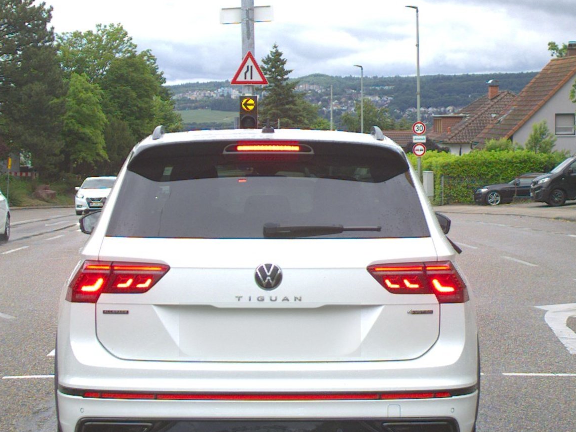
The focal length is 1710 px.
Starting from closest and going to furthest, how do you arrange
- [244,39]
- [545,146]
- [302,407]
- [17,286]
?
[302,407]
[17,286]
[244,39]
[545,146]

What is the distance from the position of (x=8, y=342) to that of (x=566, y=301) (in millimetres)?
6726

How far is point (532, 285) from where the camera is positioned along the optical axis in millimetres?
21407

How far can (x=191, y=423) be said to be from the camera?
667 cm

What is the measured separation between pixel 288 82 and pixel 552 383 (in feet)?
82.7

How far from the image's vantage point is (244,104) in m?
36.6

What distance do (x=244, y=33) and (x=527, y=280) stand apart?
15.7 metres

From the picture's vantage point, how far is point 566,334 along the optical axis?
49.5ft

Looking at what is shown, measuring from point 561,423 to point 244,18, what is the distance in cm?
2763

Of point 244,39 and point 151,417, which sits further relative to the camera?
point 244,39

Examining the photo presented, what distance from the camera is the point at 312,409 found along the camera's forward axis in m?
6.64

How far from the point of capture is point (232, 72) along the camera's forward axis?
36.7 m

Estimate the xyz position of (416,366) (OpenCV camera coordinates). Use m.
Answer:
(0.51, 0.60, 6.82)

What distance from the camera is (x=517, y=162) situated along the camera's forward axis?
72.7 metres

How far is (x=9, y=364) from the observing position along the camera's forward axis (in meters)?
13.1

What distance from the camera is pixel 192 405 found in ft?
22.0

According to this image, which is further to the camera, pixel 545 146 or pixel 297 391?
pixel 545 146

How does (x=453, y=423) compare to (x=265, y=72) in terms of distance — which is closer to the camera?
(x=453, y=423)

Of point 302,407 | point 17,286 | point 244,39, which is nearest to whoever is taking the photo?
point 302,407

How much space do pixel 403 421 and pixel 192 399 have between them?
2.73 feet

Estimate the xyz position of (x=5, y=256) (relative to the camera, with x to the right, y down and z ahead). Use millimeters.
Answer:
(-4872, 687, 29505)

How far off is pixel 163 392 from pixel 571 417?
13.7ft

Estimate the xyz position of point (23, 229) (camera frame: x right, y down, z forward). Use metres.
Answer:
(-5.85, 0.31, 37.77)
